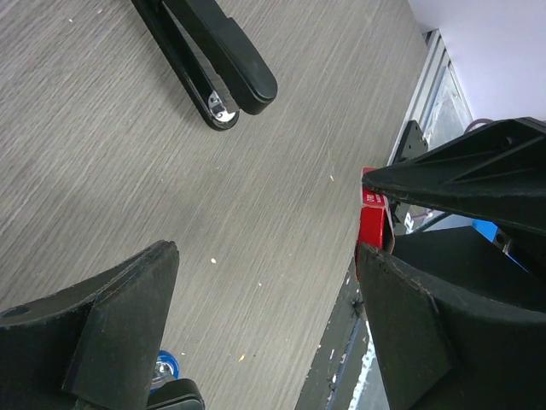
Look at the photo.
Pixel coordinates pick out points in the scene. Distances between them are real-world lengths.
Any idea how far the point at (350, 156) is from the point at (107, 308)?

38.8 centimeters

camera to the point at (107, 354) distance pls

8.5 centimeters

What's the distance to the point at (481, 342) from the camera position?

6.2 centimeters

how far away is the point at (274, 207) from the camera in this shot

34.5 centimeters

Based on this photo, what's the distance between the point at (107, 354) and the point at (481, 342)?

8.5 centimeters

